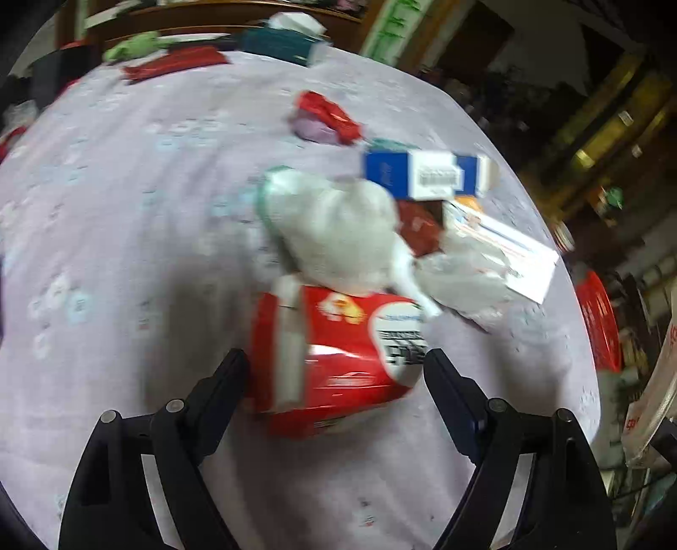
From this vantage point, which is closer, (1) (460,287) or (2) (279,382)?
(2) (279,382)

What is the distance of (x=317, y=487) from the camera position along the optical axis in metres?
0.107

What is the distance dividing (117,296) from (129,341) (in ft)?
0.099

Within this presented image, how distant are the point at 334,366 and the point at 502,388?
0.172m

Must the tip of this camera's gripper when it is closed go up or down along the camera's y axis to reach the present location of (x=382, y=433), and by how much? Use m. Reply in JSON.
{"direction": "down", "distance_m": 0.054}

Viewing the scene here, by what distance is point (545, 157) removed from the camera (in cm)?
140.0

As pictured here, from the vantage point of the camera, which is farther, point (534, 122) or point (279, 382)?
point (534, 122)

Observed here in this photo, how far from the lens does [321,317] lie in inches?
4.04

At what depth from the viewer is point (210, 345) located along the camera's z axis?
0.127 meters

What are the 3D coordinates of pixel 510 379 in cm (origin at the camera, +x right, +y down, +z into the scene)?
(15.2, 8.6, 18.1)

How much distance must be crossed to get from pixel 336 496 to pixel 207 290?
139 mm

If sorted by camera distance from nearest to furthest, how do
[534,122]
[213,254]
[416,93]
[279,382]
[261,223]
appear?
[279,382] < [213,254] < [261,223] < [416,93] < [534,122]

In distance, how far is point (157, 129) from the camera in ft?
0.592

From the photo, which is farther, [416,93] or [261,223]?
[416,93]

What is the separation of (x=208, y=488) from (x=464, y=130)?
0.641 meters

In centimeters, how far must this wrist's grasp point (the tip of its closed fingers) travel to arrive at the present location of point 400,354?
3.7

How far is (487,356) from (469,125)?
1.790 ft

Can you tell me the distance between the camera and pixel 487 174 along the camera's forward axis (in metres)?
0.186

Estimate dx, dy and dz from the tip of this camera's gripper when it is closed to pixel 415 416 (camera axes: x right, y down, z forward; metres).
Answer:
(0.050, 0.050, 0.012)

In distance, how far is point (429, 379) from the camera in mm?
99

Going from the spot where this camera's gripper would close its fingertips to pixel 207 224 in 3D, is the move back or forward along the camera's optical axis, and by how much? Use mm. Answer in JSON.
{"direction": "forward", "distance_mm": 27}

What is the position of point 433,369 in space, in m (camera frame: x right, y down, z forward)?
(0.039, 0.035, 0.096)

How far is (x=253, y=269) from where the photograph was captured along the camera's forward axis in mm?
155

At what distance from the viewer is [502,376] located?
0.588ft

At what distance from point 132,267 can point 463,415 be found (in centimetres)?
18.7

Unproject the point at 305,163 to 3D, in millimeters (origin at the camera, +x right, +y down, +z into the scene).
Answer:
(-28, -105, 213)

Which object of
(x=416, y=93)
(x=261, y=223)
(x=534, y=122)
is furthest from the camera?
(x=534, y=122)
